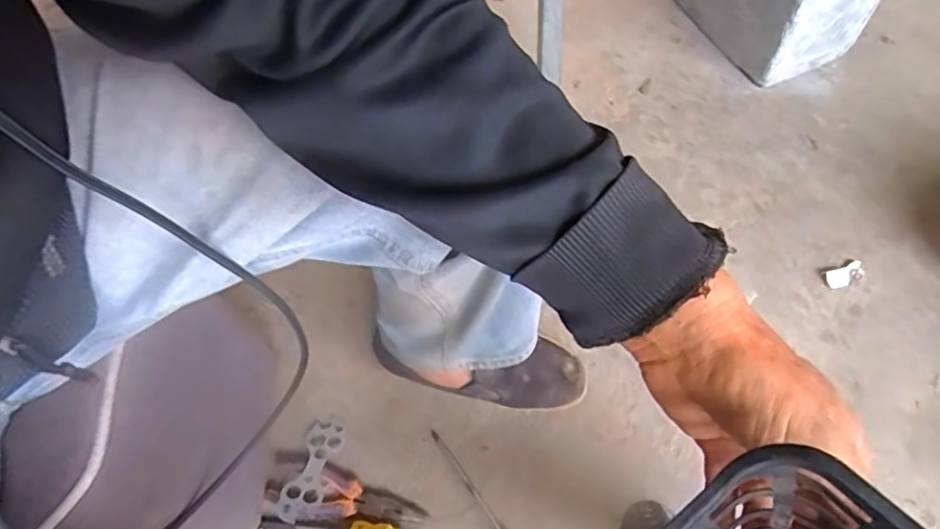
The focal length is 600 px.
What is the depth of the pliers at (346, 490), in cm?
68.9
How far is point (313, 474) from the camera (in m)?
0.692
